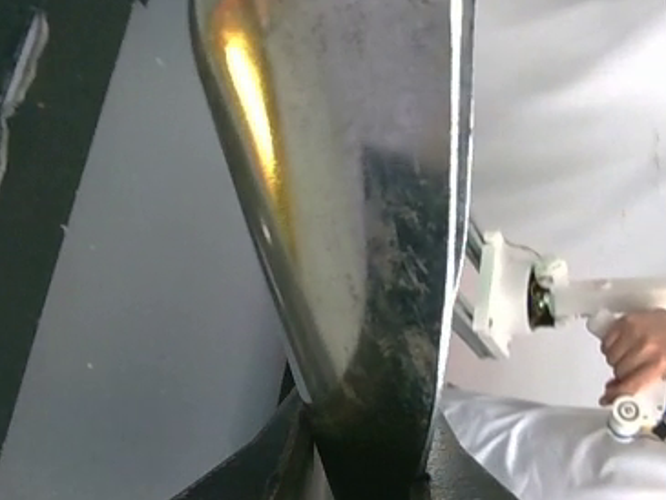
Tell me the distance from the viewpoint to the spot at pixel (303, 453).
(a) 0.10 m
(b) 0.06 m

a

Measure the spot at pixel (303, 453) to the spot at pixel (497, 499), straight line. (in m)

0.03 m

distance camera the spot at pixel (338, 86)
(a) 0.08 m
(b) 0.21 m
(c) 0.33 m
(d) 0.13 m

a

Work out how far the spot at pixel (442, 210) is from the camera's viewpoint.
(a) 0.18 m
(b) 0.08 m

b

